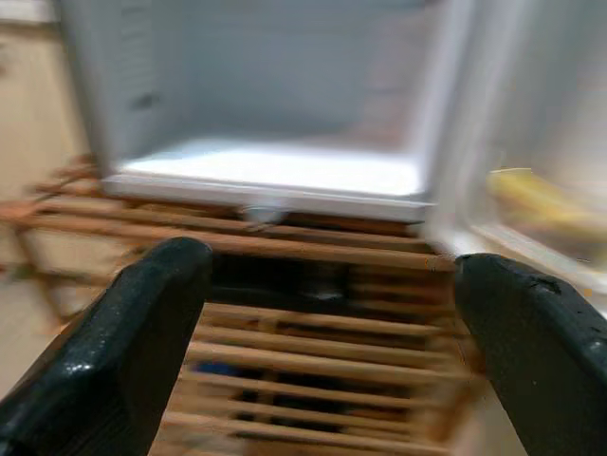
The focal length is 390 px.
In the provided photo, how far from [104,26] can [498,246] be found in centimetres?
40.5

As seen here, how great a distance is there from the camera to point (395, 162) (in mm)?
486

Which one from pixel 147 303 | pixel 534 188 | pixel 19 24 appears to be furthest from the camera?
pixel 19 24

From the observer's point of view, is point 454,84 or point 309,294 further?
point 309,294

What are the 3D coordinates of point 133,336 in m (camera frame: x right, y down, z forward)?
(-0.027, 0.018, 0.061)

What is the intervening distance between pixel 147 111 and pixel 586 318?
468 millimetres

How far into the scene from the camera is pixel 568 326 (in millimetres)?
65

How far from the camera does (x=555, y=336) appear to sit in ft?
0.217

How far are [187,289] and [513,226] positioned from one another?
9.77 inches

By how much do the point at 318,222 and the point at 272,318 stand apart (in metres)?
0.157

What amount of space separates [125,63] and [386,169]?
0.315 metres

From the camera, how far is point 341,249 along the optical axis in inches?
15.22

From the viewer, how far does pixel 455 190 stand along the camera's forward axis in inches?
14.87

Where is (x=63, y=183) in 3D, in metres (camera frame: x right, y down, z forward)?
(-0.283, -0.047, 0.449)

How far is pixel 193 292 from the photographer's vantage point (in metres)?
0.087

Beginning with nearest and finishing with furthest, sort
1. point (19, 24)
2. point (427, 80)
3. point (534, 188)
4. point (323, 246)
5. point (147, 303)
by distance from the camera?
point (147, 303)
point (534, 188)
point (323, 246)
point (427, 80)
point (19, 24)

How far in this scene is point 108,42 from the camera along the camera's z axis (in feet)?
1.246

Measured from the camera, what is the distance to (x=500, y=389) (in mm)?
80

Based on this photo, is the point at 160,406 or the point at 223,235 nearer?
the point at 160,406

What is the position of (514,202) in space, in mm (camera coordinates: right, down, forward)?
(144, -14, 262)

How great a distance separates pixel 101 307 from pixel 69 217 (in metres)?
0.416

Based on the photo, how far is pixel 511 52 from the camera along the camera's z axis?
0.277 m

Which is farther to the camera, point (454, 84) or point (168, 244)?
point (454, 84)
